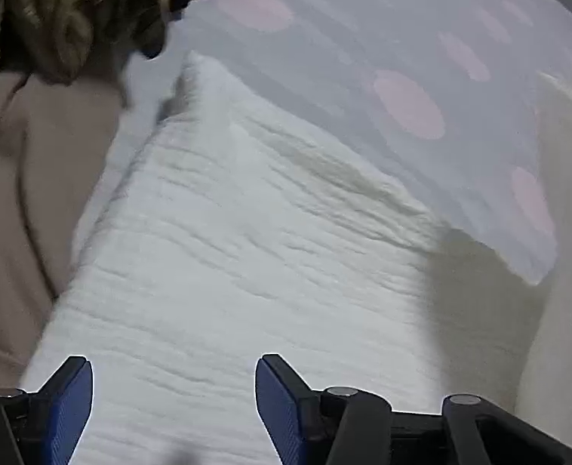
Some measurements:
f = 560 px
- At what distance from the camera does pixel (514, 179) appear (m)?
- 0.474 m.
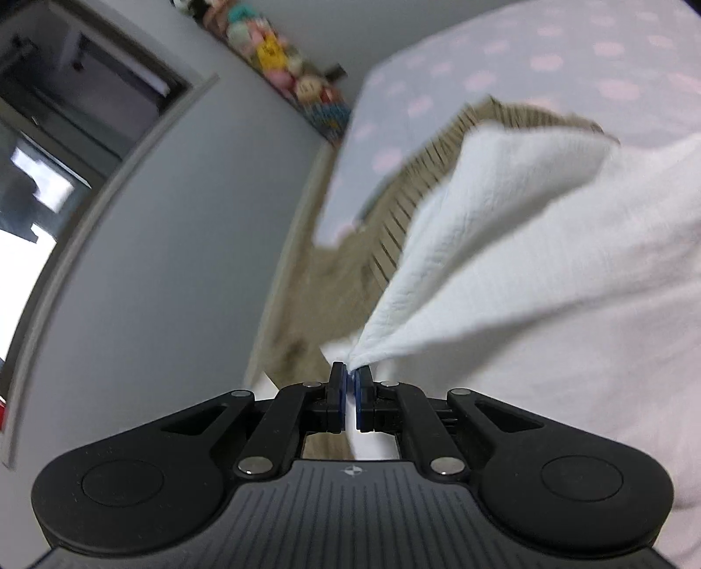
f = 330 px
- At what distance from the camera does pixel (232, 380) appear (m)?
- 1.152 m.
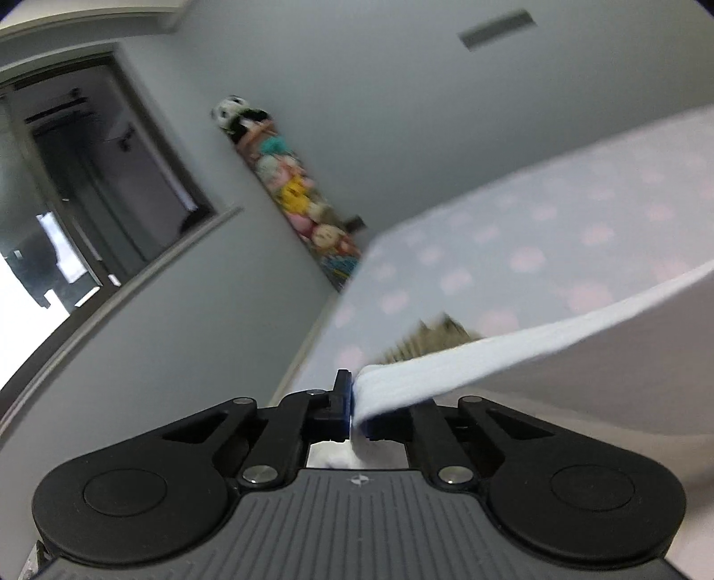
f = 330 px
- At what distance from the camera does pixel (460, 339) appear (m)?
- 0.429 m.
